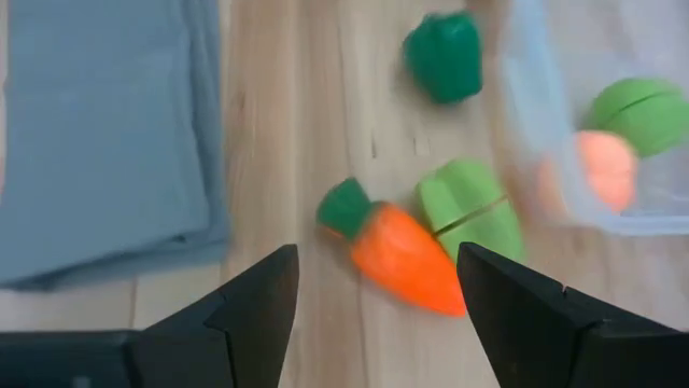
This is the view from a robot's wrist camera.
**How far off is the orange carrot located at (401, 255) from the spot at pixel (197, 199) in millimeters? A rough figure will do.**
105mm

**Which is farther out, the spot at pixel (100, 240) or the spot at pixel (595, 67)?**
the spot at pixel (595, 67)

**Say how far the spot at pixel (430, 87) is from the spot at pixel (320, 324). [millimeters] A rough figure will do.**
160mm

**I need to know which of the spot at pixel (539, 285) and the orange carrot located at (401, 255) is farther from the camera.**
the orange carrot located at (401, 255)

